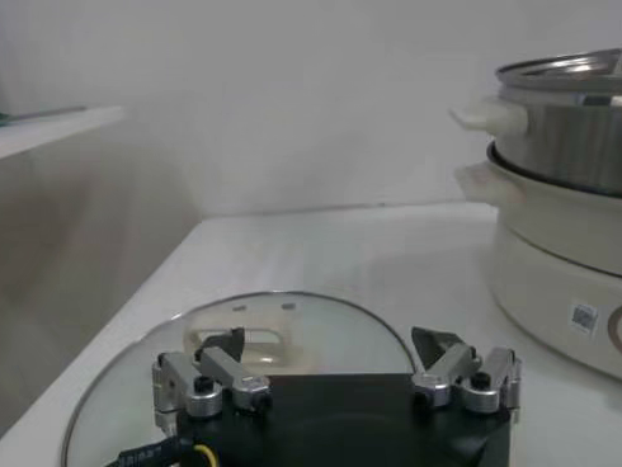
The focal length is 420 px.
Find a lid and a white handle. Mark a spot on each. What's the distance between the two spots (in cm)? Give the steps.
Lid: pixel (310, 333), depth ≈ 40.6 cm
White handle: pixel (494, 116), depth ≈ 32.0 cm
Offset in the image plane ≈ 23.4 cm
Depth offset = 40.6 - 32.0 = 8.6 cm
Straight-line distance = √(offset in the image plane² + depth offset²) = √(23.4² + 8.6²) = 24.9 cm
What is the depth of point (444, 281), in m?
0.473
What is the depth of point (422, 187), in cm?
68.6
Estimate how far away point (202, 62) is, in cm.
64.6
